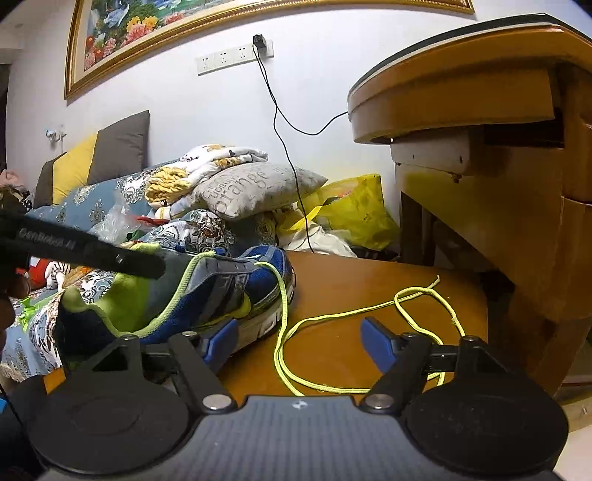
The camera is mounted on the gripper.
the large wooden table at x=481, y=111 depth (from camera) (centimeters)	16.1
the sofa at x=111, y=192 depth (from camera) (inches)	34.2
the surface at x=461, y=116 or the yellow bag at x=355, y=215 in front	surface at x=461, y=116
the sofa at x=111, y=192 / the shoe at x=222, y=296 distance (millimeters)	974
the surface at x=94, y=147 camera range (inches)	40.6
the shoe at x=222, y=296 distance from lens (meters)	0.212
